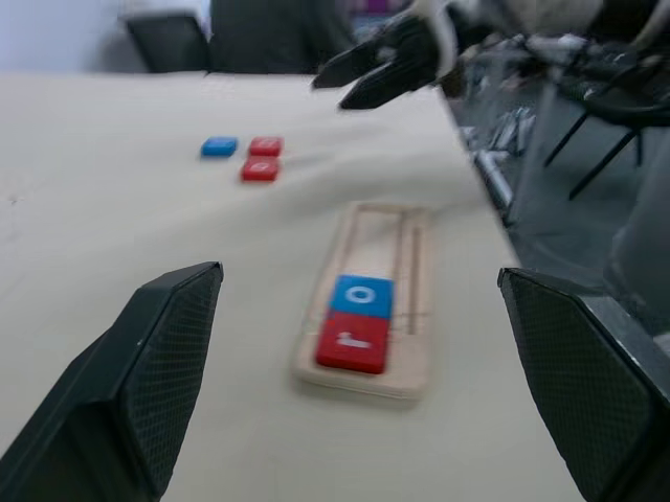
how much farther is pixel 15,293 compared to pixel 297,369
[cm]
roughly 6.3cm
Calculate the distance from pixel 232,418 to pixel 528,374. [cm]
roughly 12.6cm
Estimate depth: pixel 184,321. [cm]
roughly 7.6cm
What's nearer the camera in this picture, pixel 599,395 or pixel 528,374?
pixel 599,395
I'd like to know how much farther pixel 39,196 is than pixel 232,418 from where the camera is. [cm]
roughly 18.2cm
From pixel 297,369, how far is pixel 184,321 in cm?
roughly 11.6cm
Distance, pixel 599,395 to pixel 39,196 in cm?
roughly 42.3cm
